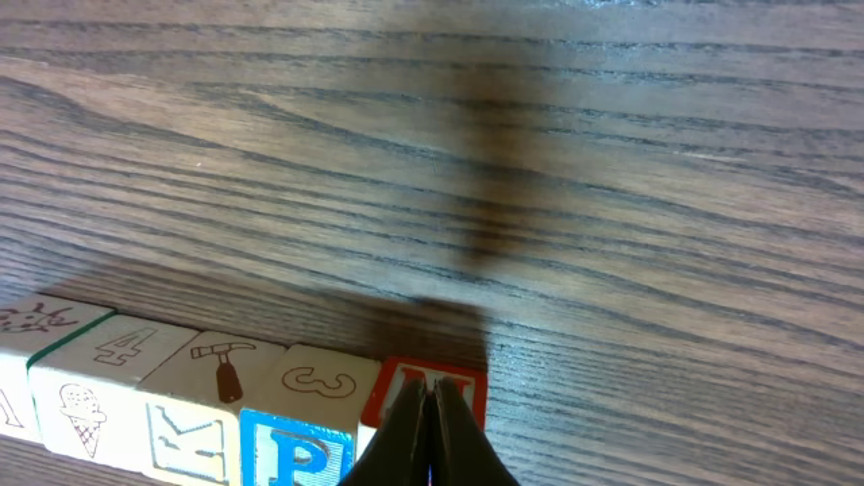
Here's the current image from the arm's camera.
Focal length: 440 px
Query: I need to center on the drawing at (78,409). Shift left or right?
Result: left
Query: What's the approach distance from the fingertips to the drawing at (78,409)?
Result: approx. 14 mm
